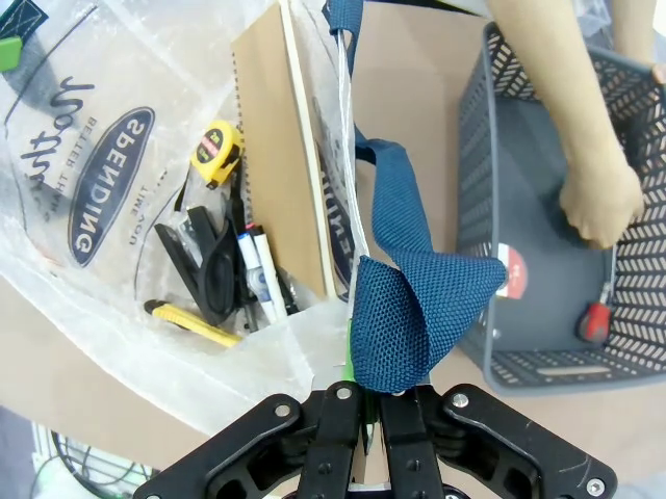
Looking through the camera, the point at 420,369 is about 109 mm away.
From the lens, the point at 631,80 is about 264 mm away.
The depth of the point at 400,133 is 384 mm.
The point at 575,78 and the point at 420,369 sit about 262 mm from each other.
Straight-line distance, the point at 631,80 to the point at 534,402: 350 mm.
